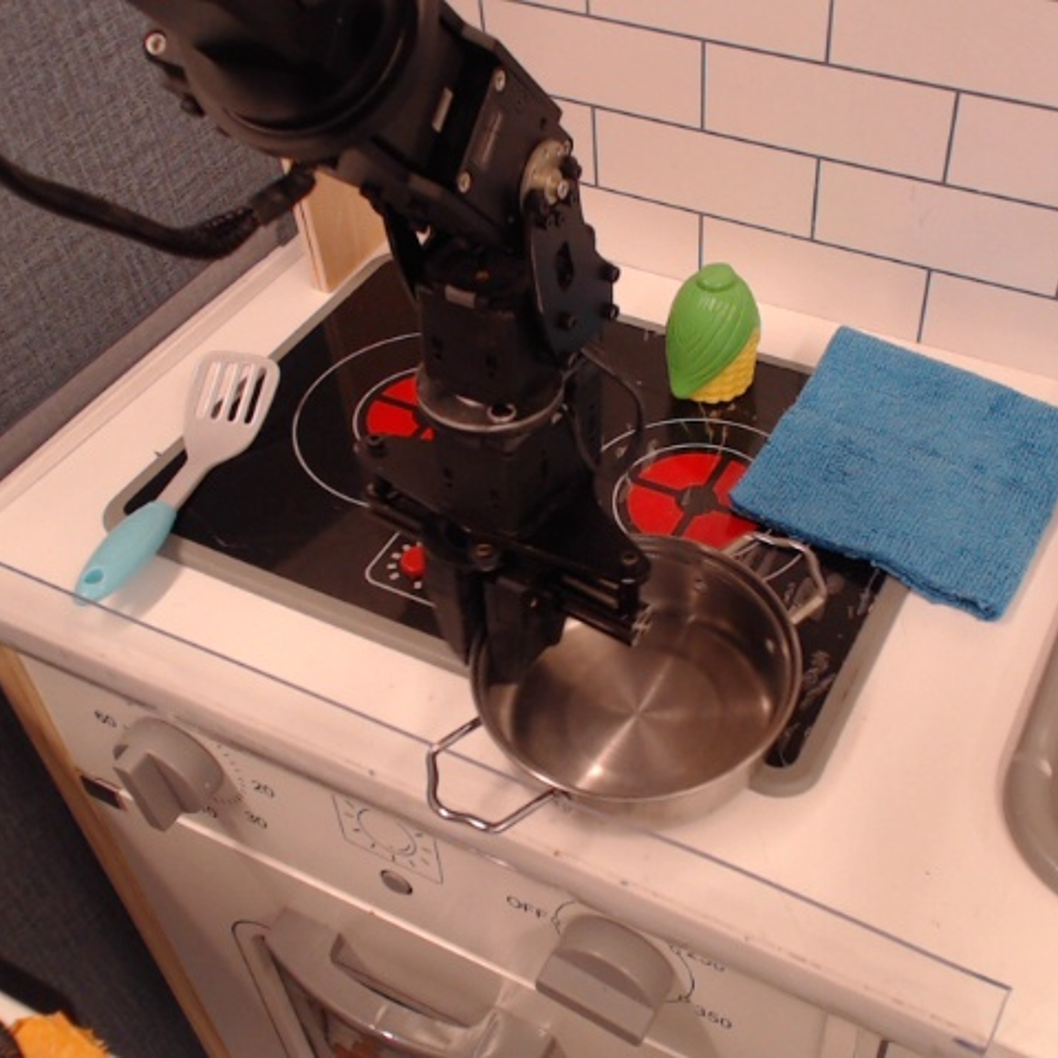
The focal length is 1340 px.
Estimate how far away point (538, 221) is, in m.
0.308
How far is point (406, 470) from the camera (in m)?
0.402
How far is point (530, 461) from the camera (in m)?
0.372
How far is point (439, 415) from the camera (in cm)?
35.2
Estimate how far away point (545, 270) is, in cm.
32.0
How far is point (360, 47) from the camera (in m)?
0.229
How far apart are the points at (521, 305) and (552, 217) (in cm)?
2.7
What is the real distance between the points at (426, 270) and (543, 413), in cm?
4.8
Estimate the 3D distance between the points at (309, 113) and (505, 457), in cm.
14.2
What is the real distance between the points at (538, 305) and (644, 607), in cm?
10.4
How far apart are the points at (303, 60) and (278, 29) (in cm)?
1.3
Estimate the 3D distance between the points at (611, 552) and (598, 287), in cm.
7.5
